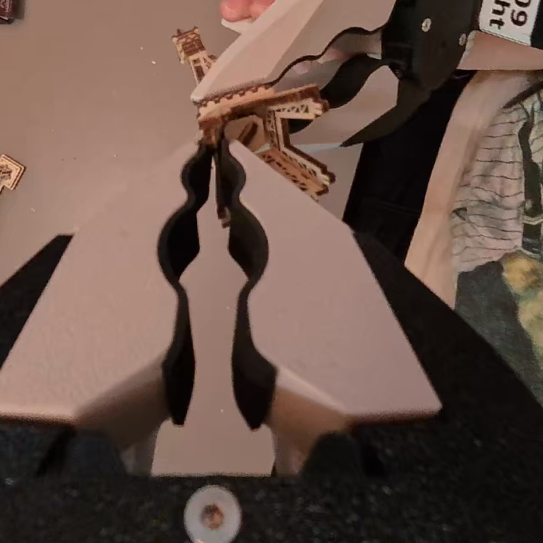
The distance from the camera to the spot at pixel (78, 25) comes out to 38.4 centimetres.
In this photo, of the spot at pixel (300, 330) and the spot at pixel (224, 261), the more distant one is the spot at pixel (224, 261).
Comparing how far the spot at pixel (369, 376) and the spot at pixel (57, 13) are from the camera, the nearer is the spot at pixel (369, 376).
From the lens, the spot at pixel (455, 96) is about 46.2 centimetres away.
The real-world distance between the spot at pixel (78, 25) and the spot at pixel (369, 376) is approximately 43.8 centimetres.
